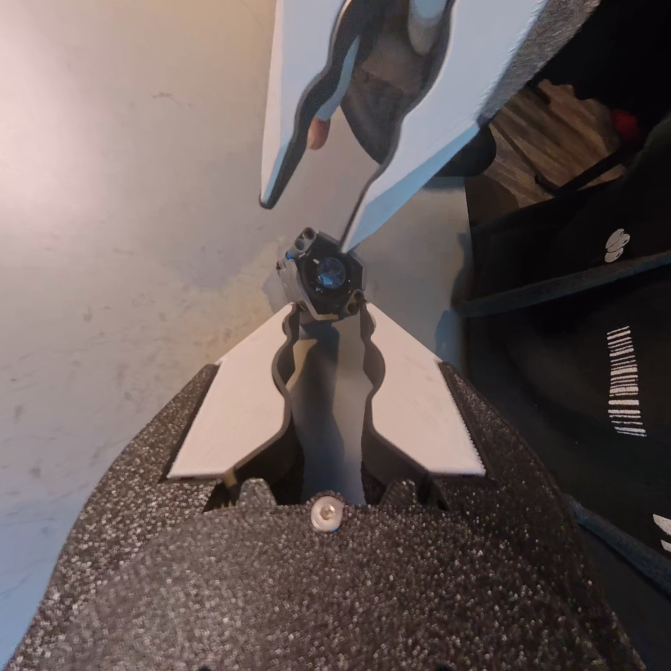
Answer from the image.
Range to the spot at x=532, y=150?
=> 84.7 inches
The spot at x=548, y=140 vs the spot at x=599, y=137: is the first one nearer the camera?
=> yes
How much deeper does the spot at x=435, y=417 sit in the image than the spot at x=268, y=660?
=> 1.5 inches
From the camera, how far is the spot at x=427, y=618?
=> 1.6 inches
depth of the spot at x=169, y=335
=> 5.3 inches
